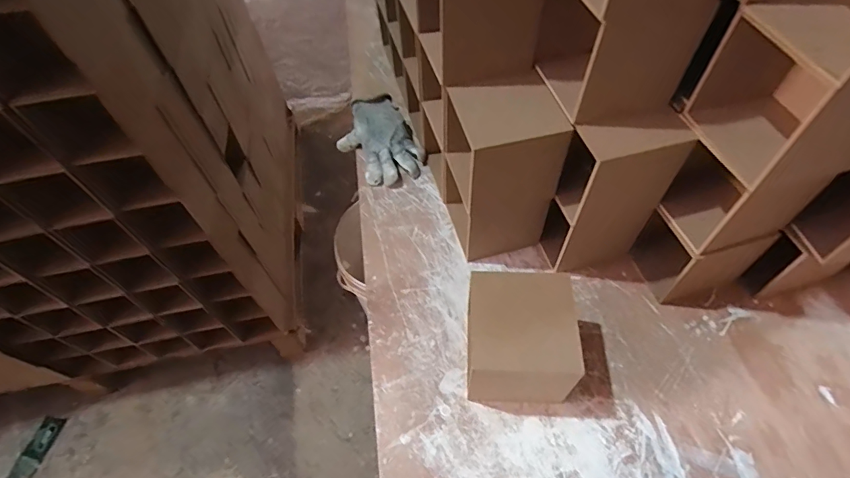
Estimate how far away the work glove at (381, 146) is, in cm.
75.7
